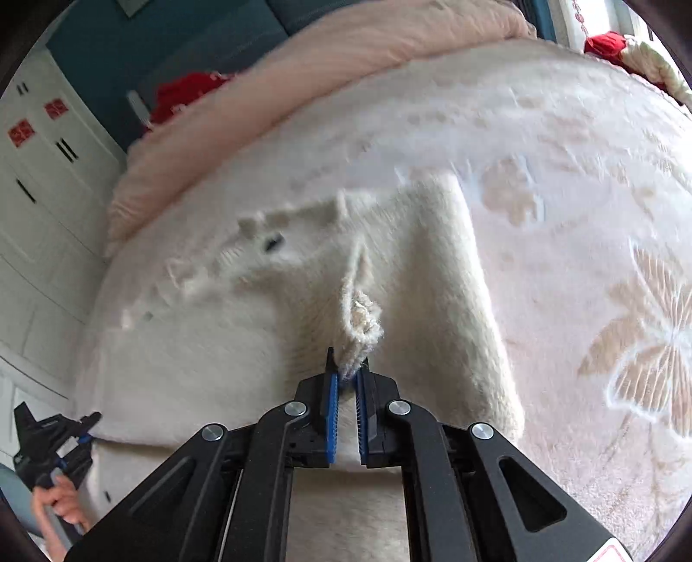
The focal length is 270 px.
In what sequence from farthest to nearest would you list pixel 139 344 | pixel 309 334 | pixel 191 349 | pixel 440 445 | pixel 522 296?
pixel 139 344
pixel 191 349
pixel 309 334
pixel 522 296
pixel 440 445

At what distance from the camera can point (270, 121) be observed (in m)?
0.546

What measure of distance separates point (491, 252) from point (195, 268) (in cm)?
33.6

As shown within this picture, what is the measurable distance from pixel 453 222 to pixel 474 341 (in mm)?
95

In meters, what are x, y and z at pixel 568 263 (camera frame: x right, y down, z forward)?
(0.148, -0.019, 0.135)

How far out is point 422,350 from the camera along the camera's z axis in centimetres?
14.4

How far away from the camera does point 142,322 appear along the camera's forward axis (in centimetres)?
31.4

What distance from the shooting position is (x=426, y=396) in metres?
0.130

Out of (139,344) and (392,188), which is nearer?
(392,188)

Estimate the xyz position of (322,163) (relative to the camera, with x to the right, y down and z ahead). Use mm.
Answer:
(-35, -170, 327)

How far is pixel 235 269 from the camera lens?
263 millimetres

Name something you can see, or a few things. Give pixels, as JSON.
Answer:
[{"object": "peach pillow roll", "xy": [302, 56]}]

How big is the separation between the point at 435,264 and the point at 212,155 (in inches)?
25.48

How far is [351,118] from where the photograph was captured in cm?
39.0

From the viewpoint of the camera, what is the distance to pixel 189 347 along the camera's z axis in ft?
0.761

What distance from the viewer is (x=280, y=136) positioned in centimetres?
48.7

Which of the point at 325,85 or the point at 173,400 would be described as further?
the point at 325,85

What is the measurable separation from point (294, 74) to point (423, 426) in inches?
28.91
